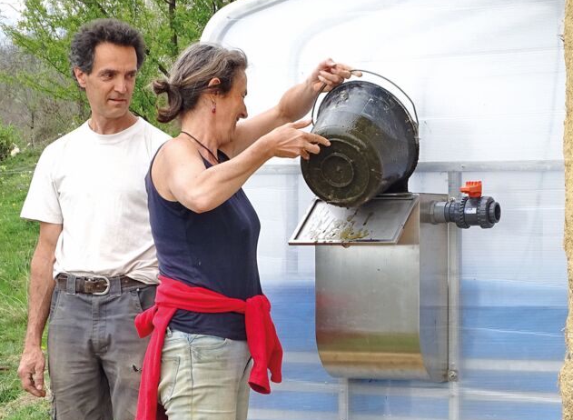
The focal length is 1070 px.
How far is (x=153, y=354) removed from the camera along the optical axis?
3.35 metres

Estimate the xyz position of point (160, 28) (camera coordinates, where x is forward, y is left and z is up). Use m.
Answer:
(8.99, 1.04, 1.50)

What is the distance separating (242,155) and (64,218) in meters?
1.19

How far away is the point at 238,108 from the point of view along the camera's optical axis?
3483 mm

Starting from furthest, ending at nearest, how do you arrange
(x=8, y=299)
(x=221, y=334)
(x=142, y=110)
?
(x=8, y=299)
(x=142, y=110)
(x=221, y=334)

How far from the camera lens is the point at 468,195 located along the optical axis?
11.4 feet

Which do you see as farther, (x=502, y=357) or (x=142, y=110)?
(x=142, y=110)

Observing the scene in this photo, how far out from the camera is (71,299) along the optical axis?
3.97 metres

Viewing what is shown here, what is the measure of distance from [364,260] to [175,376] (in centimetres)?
71

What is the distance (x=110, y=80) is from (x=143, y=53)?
0.27 meters

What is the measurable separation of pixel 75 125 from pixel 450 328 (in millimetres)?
9636

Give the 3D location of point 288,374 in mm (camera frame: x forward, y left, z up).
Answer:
(3931, -6, -606)

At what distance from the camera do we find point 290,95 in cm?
371

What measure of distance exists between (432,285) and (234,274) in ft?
2.18

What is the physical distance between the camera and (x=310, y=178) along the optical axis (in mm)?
3302

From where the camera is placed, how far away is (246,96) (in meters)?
3.91

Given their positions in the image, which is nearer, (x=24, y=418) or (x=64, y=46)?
(x=24, y=418)

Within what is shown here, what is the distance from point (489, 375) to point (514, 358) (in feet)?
0.34

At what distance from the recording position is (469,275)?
365 centimetres

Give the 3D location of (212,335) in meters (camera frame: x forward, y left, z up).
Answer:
(3.34, 0.23, -0.39)

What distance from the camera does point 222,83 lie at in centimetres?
342

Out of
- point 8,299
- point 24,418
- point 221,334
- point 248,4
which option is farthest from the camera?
point 8,299
